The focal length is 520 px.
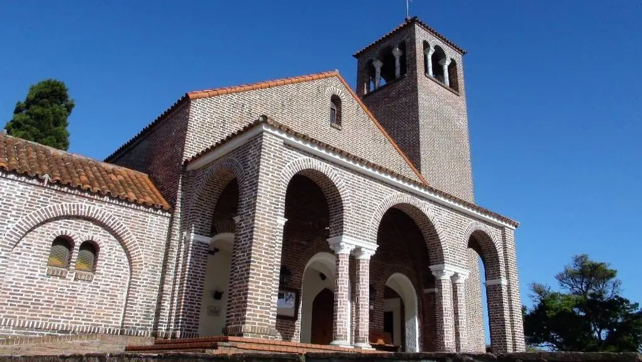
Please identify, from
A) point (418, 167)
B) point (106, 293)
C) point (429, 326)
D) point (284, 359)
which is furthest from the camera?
point (418, 167)

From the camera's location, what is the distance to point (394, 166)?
1655 cm

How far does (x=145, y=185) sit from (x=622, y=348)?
31.2m

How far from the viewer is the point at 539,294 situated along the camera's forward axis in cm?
3938

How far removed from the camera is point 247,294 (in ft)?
28.8

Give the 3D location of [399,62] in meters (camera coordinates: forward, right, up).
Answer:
(23.84, 3.58, 5.43)

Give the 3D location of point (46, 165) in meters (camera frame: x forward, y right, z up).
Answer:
(10.94, -5.74, 0.33)

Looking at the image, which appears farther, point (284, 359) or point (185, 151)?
point (185, 151)

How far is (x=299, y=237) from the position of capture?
1382cm

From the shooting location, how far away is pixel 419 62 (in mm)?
22500

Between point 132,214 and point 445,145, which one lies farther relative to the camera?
point 445,145

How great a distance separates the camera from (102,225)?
10.8 meters

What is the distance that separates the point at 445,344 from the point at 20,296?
29.3 ft

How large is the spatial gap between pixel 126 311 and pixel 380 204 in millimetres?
5831

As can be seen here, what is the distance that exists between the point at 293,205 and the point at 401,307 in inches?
201

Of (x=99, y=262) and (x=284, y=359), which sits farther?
(x=99, y=262)

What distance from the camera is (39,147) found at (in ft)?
38.8

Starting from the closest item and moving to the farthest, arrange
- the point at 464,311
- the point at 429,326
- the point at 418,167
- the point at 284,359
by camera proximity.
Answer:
1. the point at 284,359
2. the point at 464,311
3. the point at 429,326
4. the point at 418,167

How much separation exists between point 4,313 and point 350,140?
9687 millimetres

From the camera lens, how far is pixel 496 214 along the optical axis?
14.4 metres

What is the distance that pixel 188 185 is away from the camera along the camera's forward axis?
12.0 metres

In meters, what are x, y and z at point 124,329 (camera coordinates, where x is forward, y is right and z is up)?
(10.61, -3.99, -3.02)

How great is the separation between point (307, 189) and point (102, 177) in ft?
16.8
